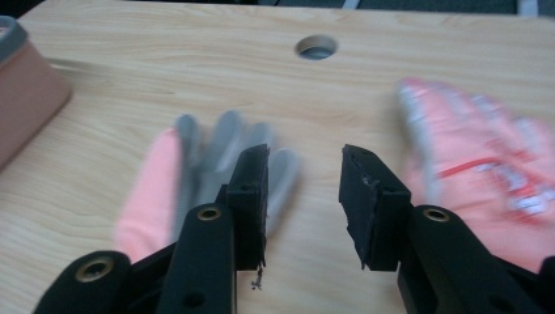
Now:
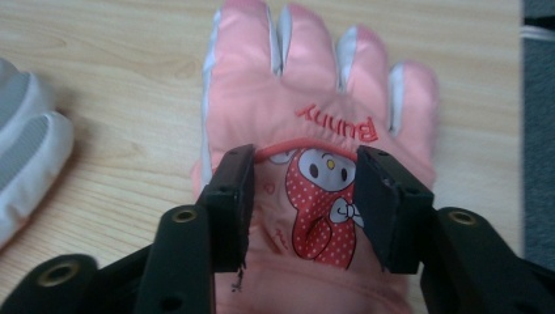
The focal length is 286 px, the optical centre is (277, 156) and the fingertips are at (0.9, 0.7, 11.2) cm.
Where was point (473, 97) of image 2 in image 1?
out of view
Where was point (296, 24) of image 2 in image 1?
[455, 94]
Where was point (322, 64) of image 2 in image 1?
[479, 117]
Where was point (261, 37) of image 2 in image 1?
[442, 102]
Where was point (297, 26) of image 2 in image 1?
[457, 96]
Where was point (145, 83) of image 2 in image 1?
[324, 130]
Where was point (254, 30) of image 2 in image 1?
[436, 98]
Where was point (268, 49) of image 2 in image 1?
[448, 108]
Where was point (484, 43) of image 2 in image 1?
out of view
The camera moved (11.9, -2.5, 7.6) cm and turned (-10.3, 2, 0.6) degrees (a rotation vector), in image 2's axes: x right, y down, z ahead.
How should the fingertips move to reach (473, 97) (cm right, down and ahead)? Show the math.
Match in image 1: out of view, so can't triangulate
Depth by eye ~ 15.0 cm
Right of the camera = (x - centre x) * depth / focal length = (473 - 277) * 15.0 / 286 = 10.3 cm
Down from the camera = (y - centre y) * depth / focal length = (97 - 156) * 15.0 / 286 = -3.1 cm
From the fingertips = (right, down, depth) - fingertips = (10.3, -3.1, 15.0) - (0.9, 0.7, 11.2) = (9.4, -3.8, 3.8) cm
Would the fingertips close on that exact spot? no
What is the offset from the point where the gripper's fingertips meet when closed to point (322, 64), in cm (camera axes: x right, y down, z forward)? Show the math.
Match in image 1: (479, 117)
Lens distortion: small
Without the rotation = (479, 117) rotated by (10.3, -2, -0.6) degrees = (472, 62)
Parallax in x = 472 - 322 = 150 px
Pixels from centre = 472 - 277 = 195 px
Depth = (focal length * move right - pixels from centre * move ahead) / parallax = (286 * 11.9 - 195 * 7.6) / 150 = (3403.4 - 1482) / 150 = 1921.4 / 150 = 12.8 cm
Right of the camera = (x - centre x) * depth / focal length = (322 - 277) * 12.8 / 286 = 2.0 cm
Down from the camera = (y - centre y) * depth / focal length = (64 - 156) * 12.8 / 286 = -4.1 cm
From the fingertips = (right, down, depth) - fingertips = (2.0, -4.1, 12.8) - (0.9, 0.7, 11.2) = (1.1, -4.8, 1.6) cm
Would the fingertips close on that exact spot? no
